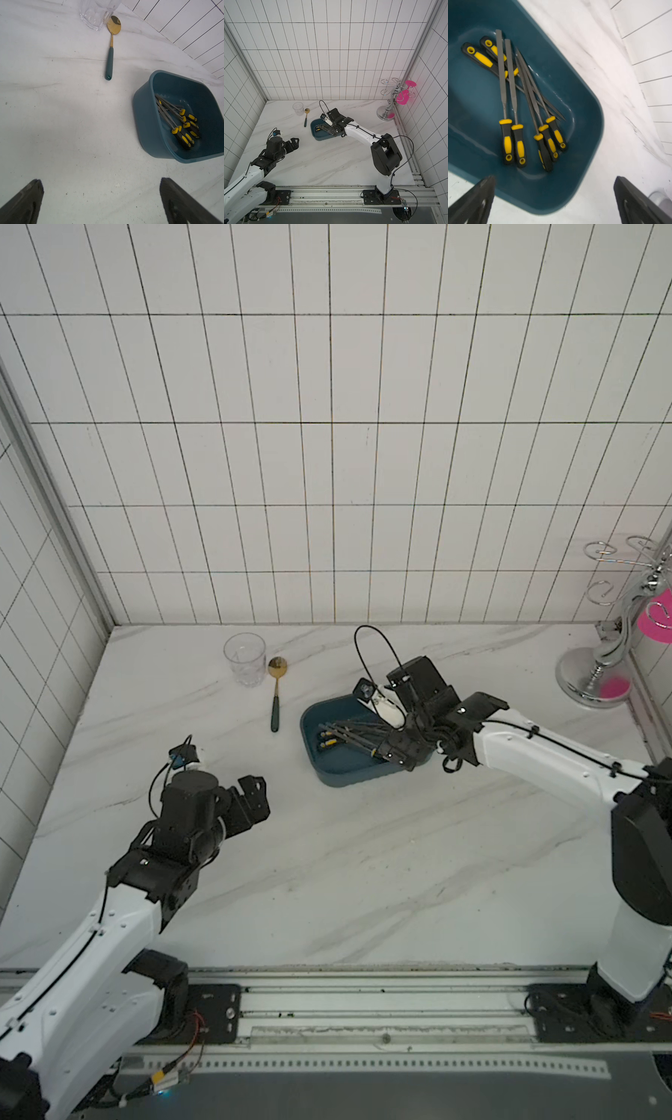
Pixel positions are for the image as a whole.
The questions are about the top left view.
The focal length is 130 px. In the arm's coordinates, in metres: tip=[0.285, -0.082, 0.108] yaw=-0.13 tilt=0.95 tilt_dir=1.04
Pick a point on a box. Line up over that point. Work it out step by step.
Box: at (145, 124)
Spot straight below the gripper: (64, 176)
Error right in the image ≈ 0.131 m
Error up in the image ≈ 0.078 m
Image right, in the arm's axes = (cos(yaw), sin(yaw)) = (cos(-0.13), sin(-0.13)) = (0.992, -0.130)
Image up, in the arm's axes = (-sin(yaw), cos(yaw)) = (0.130, 0.992)
Move = error right * image right + error up * image up = 0.131 * (0.992, -0.130) + 0.078 * (0.130, 0.992) = (0.140, 0.060) m
Target = tip + move = (0.285, -0.082) + (0.140, 0.060) = (0.425, -0.022) m
Length of the move = sqrt(0.140^2 + 0.060^2) = 0.152 m
Lined up before moving (within 0.02 m)? 0.152 >= 0.02, so no
